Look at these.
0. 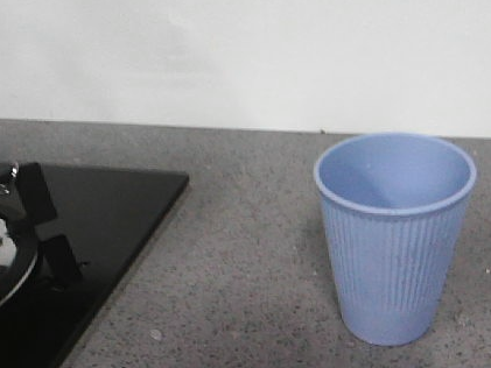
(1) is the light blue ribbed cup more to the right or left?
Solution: right
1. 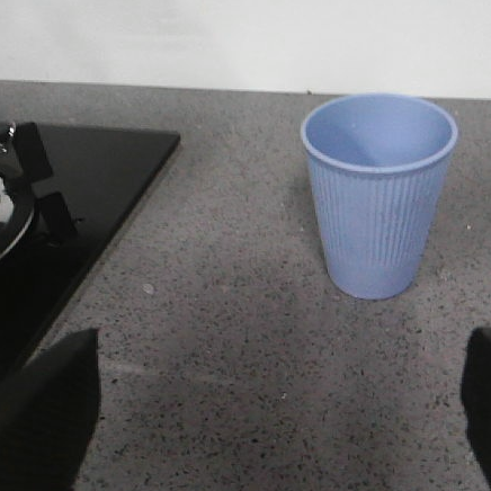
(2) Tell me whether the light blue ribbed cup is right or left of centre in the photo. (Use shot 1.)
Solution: right
